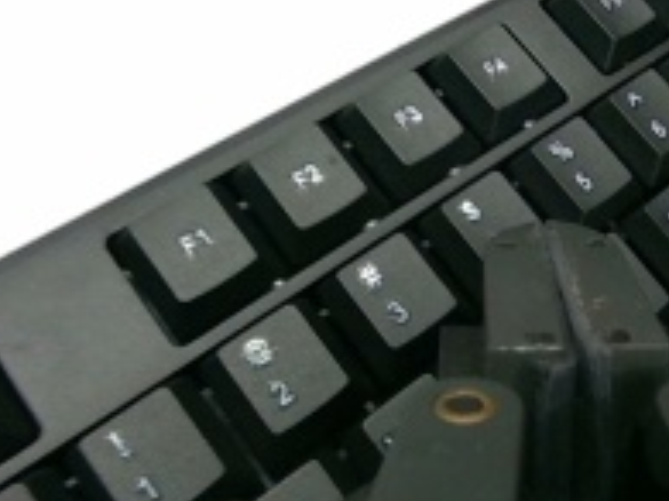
| estimated depth of point column 427, row 416 (centimetres) | 7 |
| farther one between point column 382, row 60 and point column 355, row 36 | point column 355, row 36 |
| point column 626, row 39 distance from viewpoint (centimetres) | 13 |
| point column 56, row 324 or point column 293, row 39 nearer camera | point column 56, row 324 |
